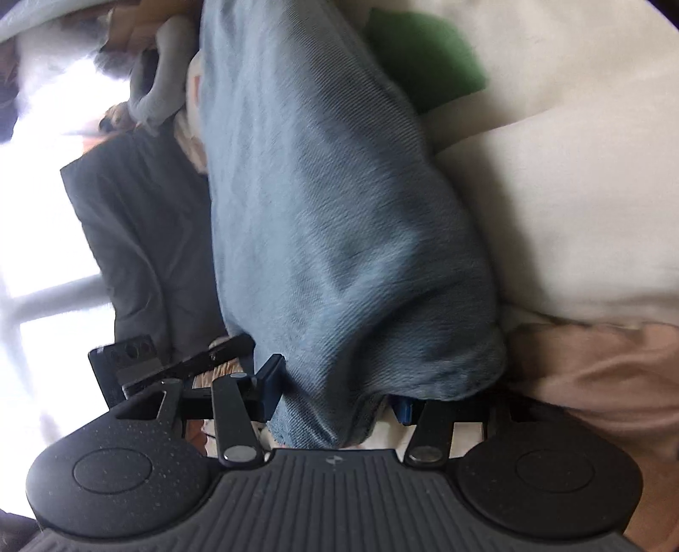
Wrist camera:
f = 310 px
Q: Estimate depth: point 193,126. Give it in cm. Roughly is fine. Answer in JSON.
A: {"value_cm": 59}
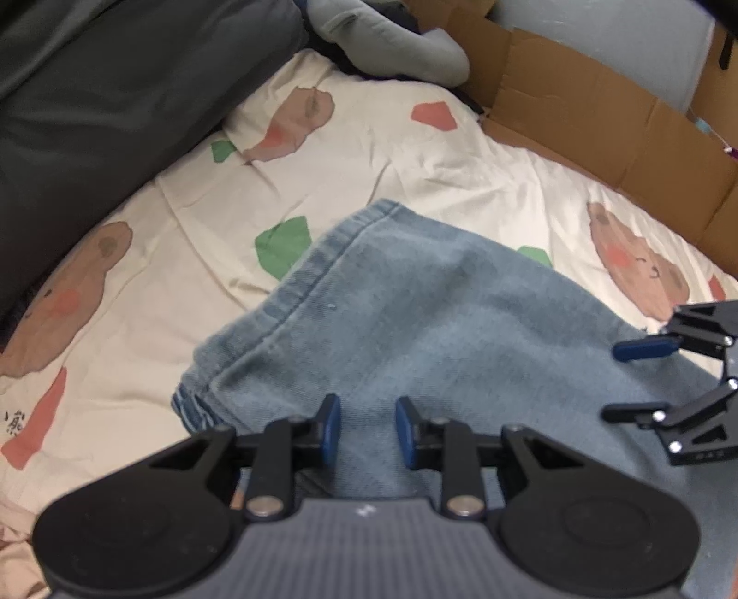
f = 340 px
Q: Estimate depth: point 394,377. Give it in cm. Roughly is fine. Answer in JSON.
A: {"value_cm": 18}
